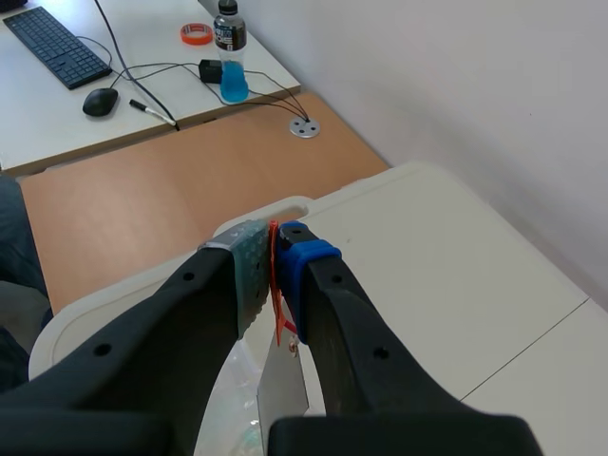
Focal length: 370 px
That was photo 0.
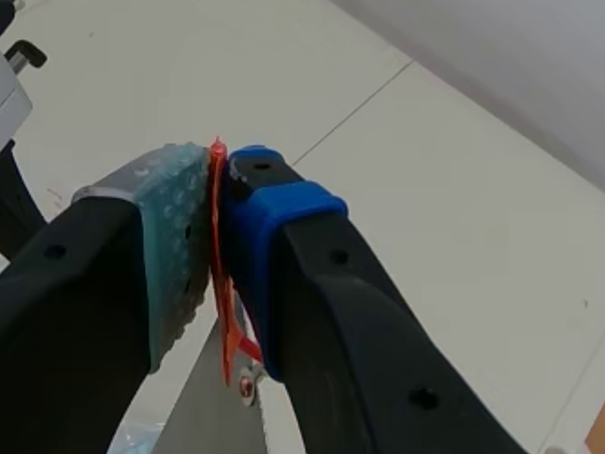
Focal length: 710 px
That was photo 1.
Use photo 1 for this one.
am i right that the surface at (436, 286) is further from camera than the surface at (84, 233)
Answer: yes
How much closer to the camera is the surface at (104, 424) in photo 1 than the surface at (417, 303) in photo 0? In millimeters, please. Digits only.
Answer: 305
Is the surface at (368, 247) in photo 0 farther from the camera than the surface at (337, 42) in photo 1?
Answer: no
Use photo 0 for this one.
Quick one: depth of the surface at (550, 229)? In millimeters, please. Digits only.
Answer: 577
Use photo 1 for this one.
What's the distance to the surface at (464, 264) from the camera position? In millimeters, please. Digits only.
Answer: 533
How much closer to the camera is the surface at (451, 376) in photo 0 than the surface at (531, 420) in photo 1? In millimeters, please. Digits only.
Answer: 122
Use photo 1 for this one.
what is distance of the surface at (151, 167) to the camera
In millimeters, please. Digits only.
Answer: 113
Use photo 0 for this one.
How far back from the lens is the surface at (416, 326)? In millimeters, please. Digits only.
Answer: 387
